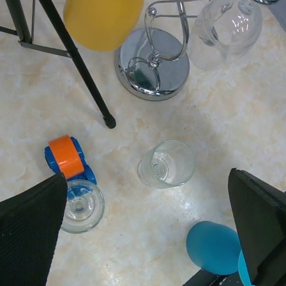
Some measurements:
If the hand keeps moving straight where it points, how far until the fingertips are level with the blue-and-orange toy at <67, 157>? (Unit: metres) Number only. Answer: 0.155
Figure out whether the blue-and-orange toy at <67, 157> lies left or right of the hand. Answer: left
